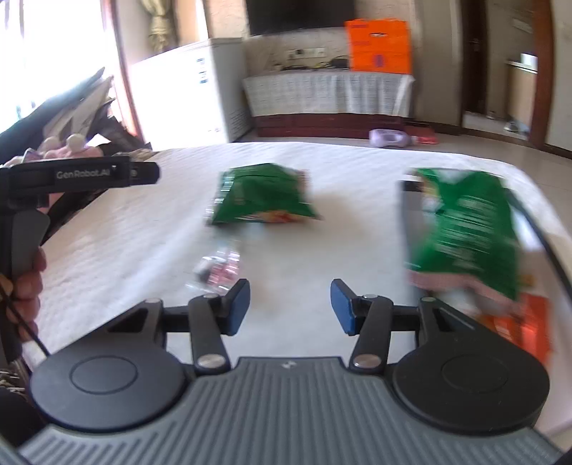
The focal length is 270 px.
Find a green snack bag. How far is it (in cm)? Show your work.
Pixel: (267, 192)
Edges: (217, 194), (304, 192)
Apparent span = sqrt((304 - 217)**2 + (194 - 192)**2) = 87 px
Actual span ~ 10.4 cm
Distance from the camera = focal length * actual span / apparent span = 270 * 10.4 / 87 = 32.3 cm
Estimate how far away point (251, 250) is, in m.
0.292
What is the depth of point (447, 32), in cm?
140.7
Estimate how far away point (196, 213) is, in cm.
37.0
